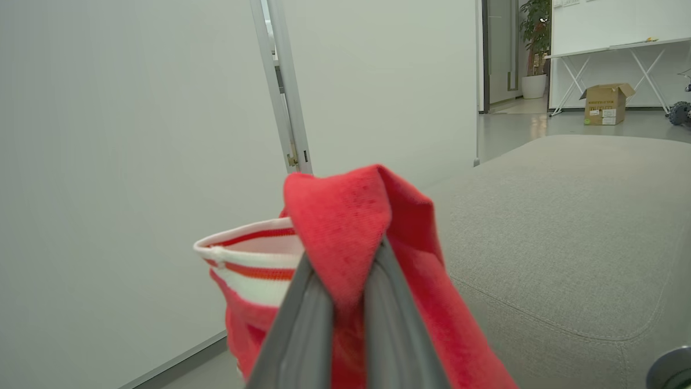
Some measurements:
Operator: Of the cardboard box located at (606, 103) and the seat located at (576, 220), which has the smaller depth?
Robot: It looks like the seat is nearer.
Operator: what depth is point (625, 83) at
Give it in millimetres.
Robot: Point (625, 83) sits about 2658 millimetres away.
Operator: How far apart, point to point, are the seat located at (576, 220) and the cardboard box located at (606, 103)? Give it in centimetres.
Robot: ~307.6 centimetres
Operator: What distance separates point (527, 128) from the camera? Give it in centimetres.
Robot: Roughly 302.2 centimetres from the viewpoint.
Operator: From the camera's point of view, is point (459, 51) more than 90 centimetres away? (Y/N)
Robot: Y
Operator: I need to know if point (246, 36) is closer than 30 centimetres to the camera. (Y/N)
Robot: N
